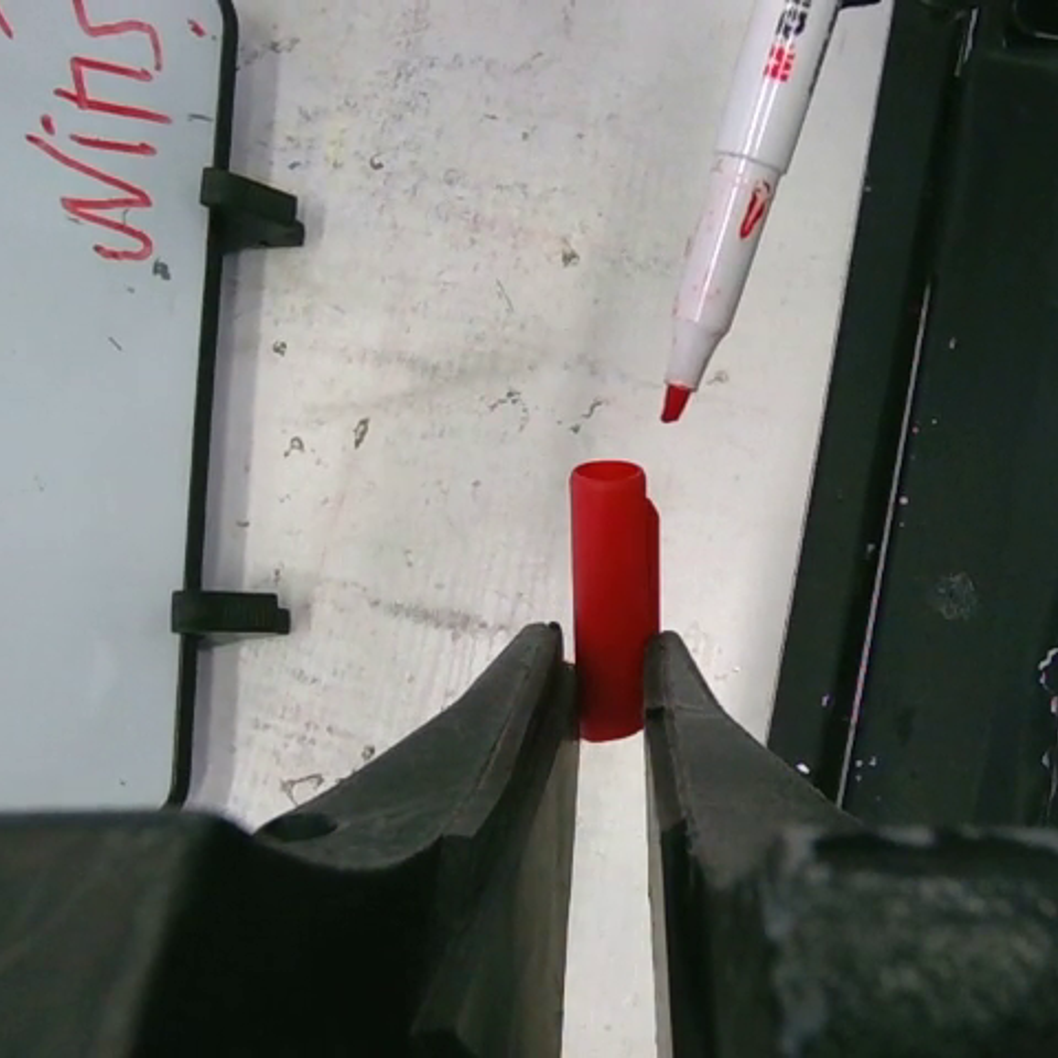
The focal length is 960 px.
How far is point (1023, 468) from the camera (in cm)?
31.9
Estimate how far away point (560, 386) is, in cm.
33.3
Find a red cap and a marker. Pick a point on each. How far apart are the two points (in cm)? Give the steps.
Red cap: pixel (613, 516), depth ~ 13.4 cm
Marker: pixel (757, 133), depth ~ 11.5 cm
Gap in the image plane ~ 4.9 cm
Depth gap = 13.4 - 11.5 = 1.9 cm
Total distance = sqrt(gap in the image plane**2 + depth gap**2) = sqrt(4.9**2 + 1.9**2) = 5.3 cm
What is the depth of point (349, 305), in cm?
34.3
